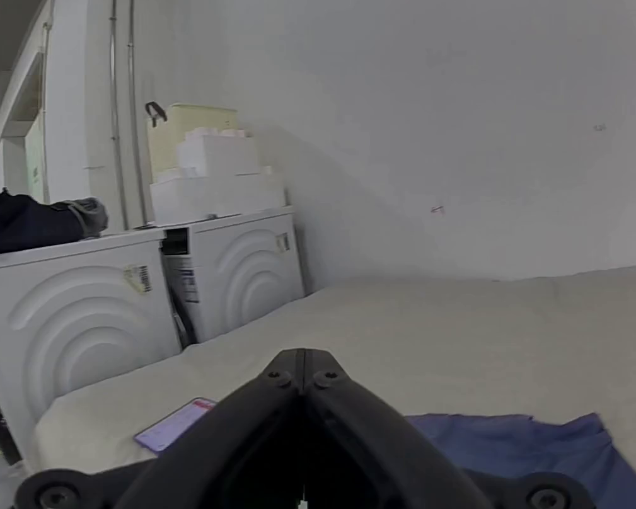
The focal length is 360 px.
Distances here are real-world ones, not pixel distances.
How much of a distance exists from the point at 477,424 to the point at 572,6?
133.6 centimetres

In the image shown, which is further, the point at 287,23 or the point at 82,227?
the point at 287,23

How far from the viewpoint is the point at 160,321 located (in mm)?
967

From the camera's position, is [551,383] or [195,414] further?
[195,414]

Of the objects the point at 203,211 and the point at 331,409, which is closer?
the point at 331,409

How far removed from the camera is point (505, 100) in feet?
3.516

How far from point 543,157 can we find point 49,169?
275.0cm

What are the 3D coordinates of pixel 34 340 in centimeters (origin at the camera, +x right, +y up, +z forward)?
(-64.6, -22.8, 64.9)

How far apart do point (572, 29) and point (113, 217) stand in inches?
86.79

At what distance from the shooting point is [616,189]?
36.48 inches

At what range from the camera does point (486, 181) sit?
1.180 metres

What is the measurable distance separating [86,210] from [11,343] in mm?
578

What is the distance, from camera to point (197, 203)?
114.6cm

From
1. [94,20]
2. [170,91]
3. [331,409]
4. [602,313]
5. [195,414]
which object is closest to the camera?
[331,409]

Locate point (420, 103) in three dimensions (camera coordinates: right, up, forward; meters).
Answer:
(0.400, 0.566, 1.244)

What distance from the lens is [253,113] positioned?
1686mm

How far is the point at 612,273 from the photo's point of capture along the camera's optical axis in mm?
881

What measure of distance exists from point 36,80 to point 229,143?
2.546m

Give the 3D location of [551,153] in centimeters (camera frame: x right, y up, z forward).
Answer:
(81.0, 31.7, 103.1)

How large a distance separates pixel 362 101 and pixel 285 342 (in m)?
1.006

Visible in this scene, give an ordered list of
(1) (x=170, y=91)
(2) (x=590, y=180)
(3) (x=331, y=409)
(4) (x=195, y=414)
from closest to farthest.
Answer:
1. (3) (x=331, y=409)
2. (4) (x=195, y=414)
3. (2) (x=590, y=180)
4. (1) (x=170, y=91)

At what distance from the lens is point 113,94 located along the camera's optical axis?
1.612 metres

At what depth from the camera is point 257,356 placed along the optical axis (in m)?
0.830
